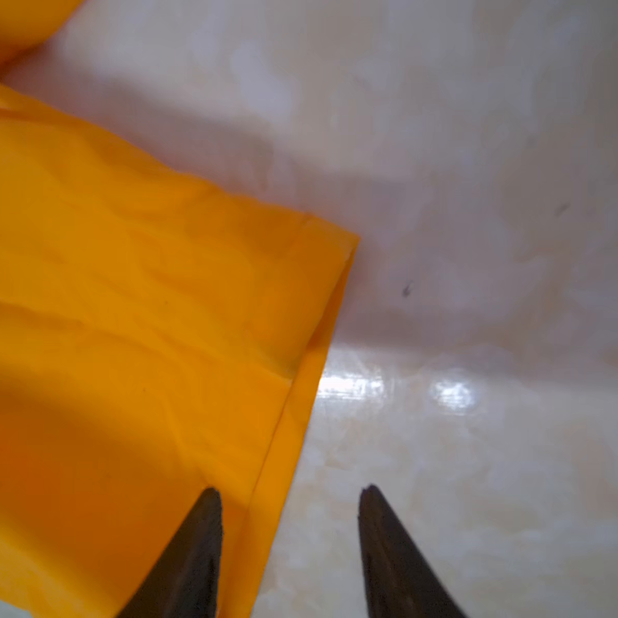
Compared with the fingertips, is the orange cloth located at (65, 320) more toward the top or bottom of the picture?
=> top
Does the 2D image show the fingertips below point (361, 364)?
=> yes
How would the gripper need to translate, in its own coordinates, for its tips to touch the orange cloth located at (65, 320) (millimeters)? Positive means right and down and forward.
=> (-91, -18, 66)
